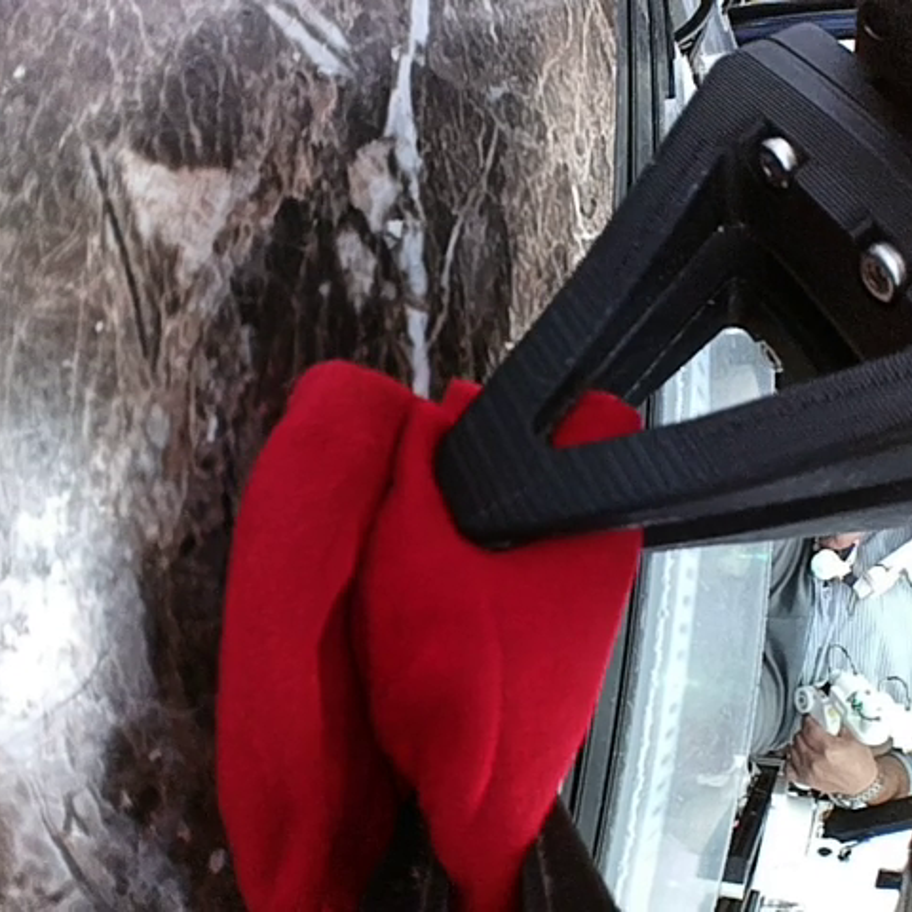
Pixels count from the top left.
TCP centering move for the red fabric at pixel [401, 660]	1 cm to the left / 3 cm up
